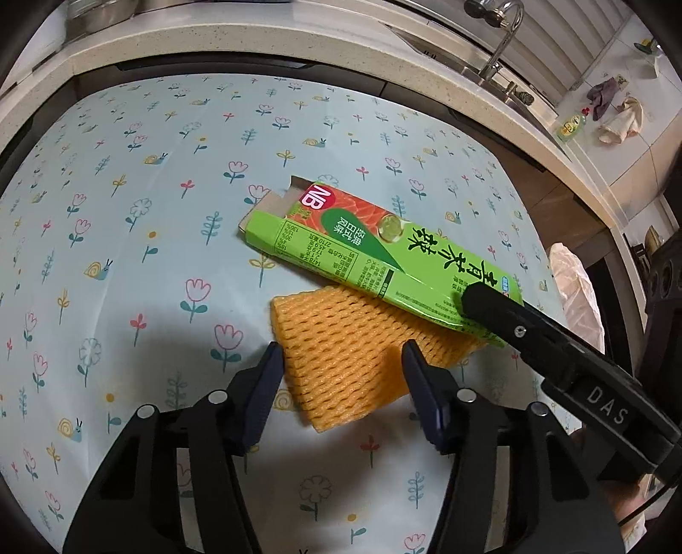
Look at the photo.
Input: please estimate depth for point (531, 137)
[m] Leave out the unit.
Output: 0.340
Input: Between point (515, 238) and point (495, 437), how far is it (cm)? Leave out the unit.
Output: 25.6
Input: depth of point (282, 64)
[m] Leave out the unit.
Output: 0.249
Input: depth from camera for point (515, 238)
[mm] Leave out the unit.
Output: 242
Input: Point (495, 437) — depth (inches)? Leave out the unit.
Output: 2.1
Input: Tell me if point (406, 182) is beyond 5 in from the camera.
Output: yes
